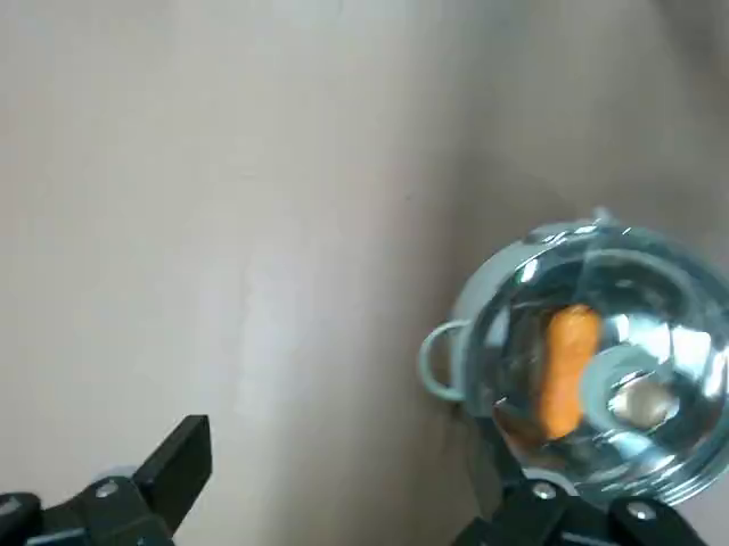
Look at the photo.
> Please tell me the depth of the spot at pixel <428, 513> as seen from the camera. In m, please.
0.523 m
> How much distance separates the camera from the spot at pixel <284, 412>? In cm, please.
53.4 cm
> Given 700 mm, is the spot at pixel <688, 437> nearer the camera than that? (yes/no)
yes
